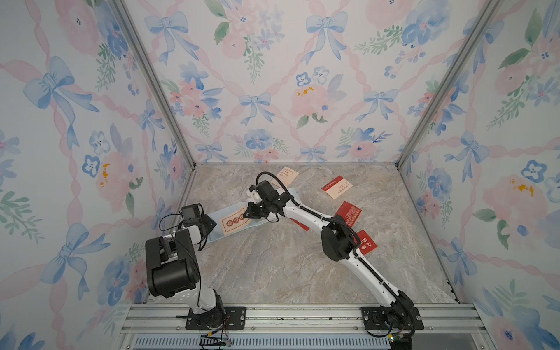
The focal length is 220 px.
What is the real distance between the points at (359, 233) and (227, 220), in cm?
59.9
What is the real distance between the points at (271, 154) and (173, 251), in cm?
79.8
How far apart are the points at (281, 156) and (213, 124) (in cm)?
39.2
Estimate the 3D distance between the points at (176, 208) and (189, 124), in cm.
42.8
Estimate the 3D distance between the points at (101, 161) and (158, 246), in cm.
35.2
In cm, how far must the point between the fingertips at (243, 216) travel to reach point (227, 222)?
8.0
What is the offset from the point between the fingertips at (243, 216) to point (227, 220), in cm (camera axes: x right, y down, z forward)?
-7.7, 1.9, 1.3
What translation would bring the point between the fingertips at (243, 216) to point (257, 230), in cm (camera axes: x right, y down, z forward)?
6.3, 6.1, -1.1
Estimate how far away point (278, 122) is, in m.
1.06
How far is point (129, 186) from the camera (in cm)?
75.6
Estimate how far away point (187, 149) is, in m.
1.18
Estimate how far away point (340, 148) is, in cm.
119.1
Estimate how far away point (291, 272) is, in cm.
86.0
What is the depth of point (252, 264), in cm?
88.0
